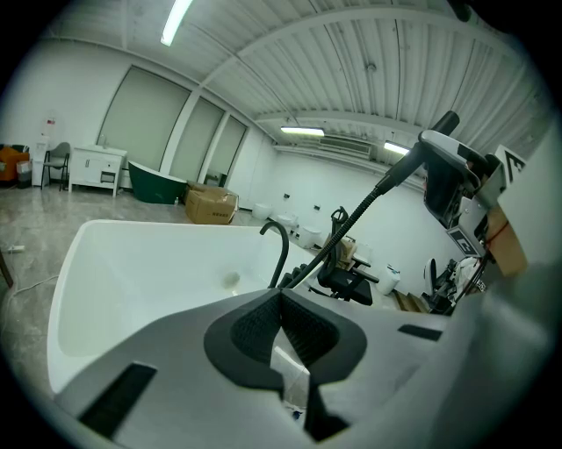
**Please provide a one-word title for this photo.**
Showroom

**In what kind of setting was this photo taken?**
A large, white-walled indoor room.

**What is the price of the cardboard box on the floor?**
The photo cannot show that.

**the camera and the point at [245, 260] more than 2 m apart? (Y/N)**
N

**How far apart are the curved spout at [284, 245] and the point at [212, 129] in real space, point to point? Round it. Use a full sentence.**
The 3D distance between the curved spout at [284, 245] and the point at [212, 129] comes to 4.0 m.

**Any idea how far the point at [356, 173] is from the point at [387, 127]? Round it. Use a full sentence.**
The 3D distance between the point at [356, 173] and the point at [387, 127] comes to 1.8 m.

